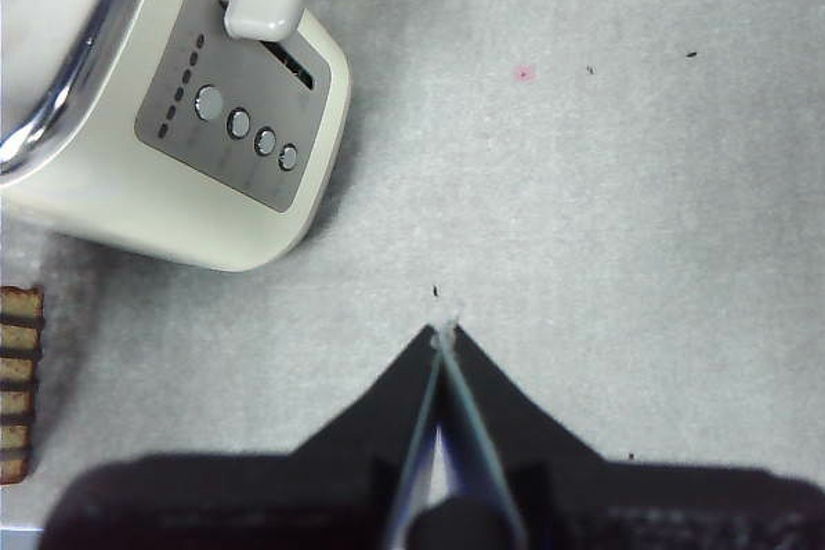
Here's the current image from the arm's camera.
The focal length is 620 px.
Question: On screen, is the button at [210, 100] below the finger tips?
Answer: No.

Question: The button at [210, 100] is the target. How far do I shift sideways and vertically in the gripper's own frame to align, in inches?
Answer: Go 3.8in left and 1.0in up.

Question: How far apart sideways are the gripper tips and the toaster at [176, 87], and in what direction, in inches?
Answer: Something like 4.0in left.

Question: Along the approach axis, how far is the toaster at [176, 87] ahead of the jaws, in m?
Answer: Close to 0.119m.

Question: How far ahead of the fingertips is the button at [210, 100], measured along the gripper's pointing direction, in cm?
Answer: Approx. 13.4cm.

